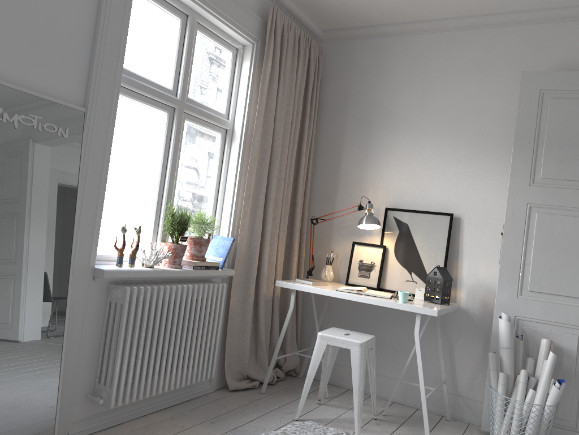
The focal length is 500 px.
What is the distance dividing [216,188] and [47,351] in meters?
1.54

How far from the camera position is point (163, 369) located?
2750mm

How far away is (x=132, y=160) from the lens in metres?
2.75

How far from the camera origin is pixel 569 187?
3.13 m

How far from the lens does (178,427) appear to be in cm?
268

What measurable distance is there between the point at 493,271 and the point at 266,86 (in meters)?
1.98

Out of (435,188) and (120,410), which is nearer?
(120,410)

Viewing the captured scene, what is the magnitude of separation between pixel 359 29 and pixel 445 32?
660 millimetres

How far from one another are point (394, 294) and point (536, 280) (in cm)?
88

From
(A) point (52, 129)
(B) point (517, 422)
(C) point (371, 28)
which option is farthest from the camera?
(C) point (371, 28)

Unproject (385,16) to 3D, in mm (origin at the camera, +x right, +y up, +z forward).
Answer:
(714, 1476, 3713)

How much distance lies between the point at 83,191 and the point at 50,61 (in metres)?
0.58

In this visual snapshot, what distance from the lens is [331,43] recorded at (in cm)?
416

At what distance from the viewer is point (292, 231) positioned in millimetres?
3852

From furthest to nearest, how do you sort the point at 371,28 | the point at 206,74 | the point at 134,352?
the point at 371,28 > the point at 206,74 > the point at 134,352

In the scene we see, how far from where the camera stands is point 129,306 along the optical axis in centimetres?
252

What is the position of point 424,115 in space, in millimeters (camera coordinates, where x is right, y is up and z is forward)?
(1004, 739, 3717)

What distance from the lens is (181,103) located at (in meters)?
2.97

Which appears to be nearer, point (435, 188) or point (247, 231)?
point (247, 231)

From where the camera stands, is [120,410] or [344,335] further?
[344,335]

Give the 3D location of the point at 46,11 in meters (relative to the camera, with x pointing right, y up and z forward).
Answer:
(-1.02, 0.86, 2.11)

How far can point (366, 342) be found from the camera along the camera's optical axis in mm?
2972

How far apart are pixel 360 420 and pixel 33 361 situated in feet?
5.78
